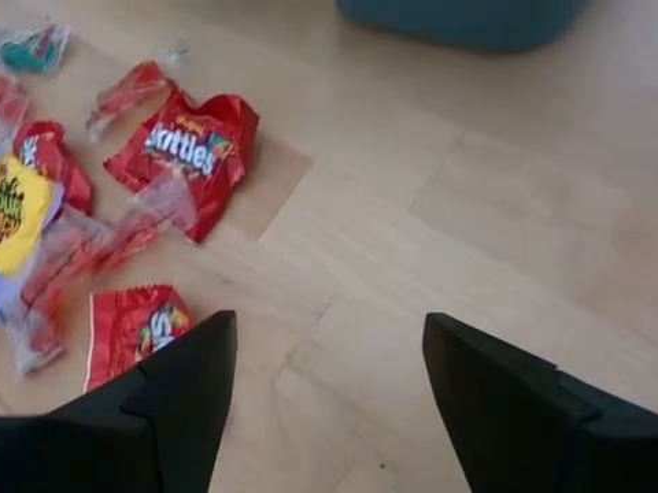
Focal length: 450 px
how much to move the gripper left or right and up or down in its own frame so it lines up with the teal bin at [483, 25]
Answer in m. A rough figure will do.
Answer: right by 0.07 meters; up by 0.08 meters
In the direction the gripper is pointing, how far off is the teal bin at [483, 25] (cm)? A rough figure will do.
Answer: approx. 11 centimeters
